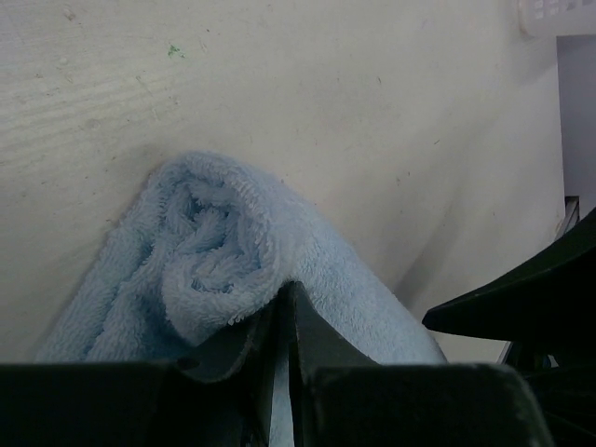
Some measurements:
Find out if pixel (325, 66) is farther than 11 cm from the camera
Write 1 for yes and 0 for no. 1
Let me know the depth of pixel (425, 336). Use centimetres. 17.7 cm
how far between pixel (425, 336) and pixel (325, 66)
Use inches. 5.7 in
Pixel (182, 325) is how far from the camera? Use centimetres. 10.6 cm
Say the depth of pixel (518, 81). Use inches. 15.9 in
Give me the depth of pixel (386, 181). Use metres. 0.232 m
